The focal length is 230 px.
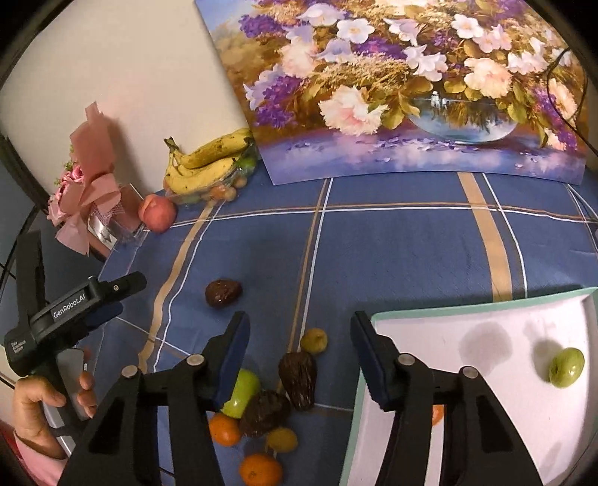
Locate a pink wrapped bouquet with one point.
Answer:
(87, 179)

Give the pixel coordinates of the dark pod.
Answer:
(298, 379)

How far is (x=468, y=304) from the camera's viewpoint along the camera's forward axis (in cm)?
16.7

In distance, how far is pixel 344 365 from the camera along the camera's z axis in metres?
0.188

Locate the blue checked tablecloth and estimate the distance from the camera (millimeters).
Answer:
(392, 246), 232 millimeters

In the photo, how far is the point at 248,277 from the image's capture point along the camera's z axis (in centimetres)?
28.0

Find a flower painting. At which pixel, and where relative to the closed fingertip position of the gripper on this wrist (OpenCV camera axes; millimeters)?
[404, 89], offset (129, -242, 74)

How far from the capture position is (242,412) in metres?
0.167

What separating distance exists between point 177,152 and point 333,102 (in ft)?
1.101

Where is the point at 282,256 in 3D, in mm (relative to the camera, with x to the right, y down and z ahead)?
(-18, 0, 278)

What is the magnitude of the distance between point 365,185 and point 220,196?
0.257 metres

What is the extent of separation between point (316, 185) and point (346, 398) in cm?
28.3

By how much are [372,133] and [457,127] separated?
122 mm

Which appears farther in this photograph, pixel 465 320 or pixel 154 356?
pixel 154 356

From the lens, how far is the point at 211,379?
0.214 ft

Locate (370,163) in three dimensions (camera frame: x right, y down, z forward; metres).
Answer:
(0.102, -0.132, 0.295)

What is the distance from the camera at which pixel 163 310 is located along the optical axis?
304 millimetres

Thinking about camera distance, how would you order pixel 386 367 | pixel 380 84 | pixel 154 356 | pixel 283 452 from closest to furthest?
pixel 386 367, pixel 283 452, pixel 380 84, pixel 154 356

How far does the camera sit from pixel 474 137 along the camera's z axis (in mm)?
207

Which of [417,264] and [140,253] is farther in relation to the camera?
[140,253]

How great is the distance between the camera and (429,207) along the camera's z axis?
9.43 inches

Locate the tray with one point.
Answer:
(486, 306)
